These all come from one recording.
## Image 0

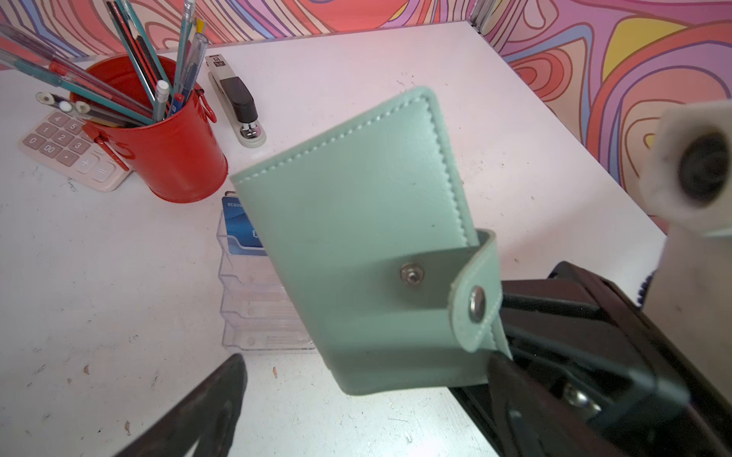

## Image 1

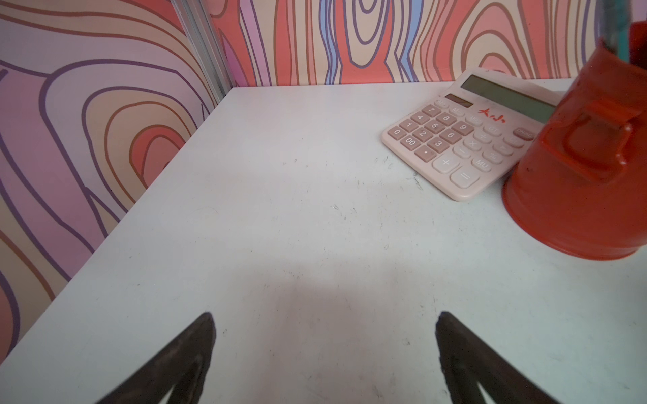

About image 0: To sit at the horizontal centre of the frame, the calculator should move right.
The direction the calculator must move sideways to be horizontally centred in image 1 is left.
